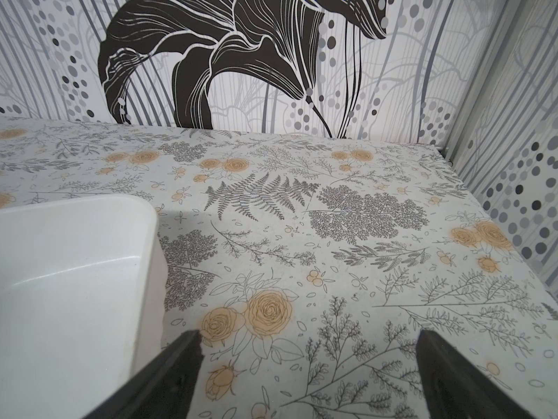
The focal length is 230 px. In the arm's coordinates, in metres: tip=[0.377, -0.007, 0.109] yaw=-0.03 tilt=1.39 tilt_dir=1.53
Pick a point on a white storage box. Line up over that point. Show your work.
White storage box: at (50, 272)
Where the gripper would land: (302, 417)
Offset right in the picture: about -0.227 m
Offset up in the picture: about 0.085 m
Picture right, in the arm's axes = (cos(yaw), sin(yaw)) = (cos(-0.03), sin(-0.03)) = (1.000, -0.030)
Picture up, in the arm's axes = (-sin(yaw), cos(yaw)) = (0.030, 1.000)
Move = offset right * picture right + offset up * picture up = -0.227 * (1.000, -0.030) + 0.085 * (0.030, 1.000) = (-0.224, 0.092) m
New position = tip + move = (0.377, -0.007) + (-0.224, 0.092) = (0.153, 0.085) m
Length of the move = sqrt((-0.224)^2 + 0.092^2) = 0.242 m
Lined up to begin with (within 0.02 m)? 0.242 >= 0.02, so no
